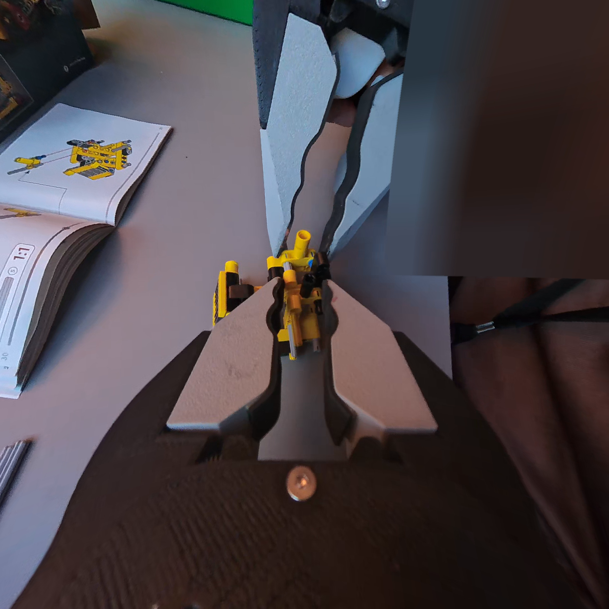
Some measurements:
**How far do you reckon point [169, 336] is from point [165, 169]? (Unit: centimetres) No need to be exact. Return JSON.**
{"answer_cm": 15}

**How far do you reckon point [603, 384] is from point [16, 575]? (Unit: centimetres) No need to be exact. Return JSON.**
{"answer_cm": 32}

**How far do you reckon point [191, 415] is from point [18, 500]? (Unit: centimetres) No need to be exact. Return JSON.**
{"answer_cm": 14}

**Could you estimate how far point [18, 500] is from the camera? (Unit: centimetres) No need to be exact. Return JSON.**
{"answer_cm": 12}

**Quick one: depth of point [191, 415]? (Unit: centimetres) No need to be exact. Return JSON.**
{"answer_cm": 7}

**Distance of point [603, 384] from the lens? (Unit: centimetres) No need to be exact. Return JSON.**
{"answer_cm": 15}

